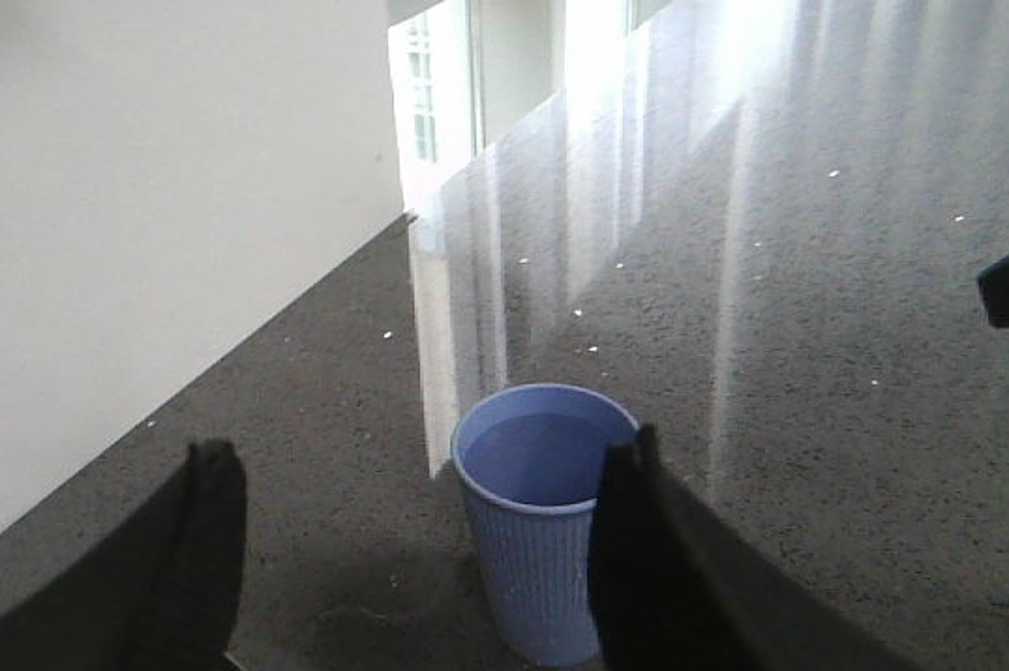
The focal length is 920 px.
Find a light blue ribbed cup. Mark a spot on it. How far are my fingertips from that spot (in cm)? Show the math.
Where the fingertips would meet: pixel (417, 508), depth ≈ 11.6 cm
Light blue ribbed cup: pixel (529, 447), depth ≈ 43.4 cm
Forward = object depth - fingertip depth = 43.4 - 11.6 = 31.8 cm
Right of the fingertips ≈ 5.1 cm
Down from the fingertips ≈ 6.1 cm
Distance = √(forward² + right² + down²) = √(31.8² + 5.1² + 6.1²) = 32.8 cm
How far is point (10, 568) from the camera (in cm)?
50.9
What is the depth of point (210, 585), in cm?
9.5
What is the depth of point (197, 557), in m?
0.090
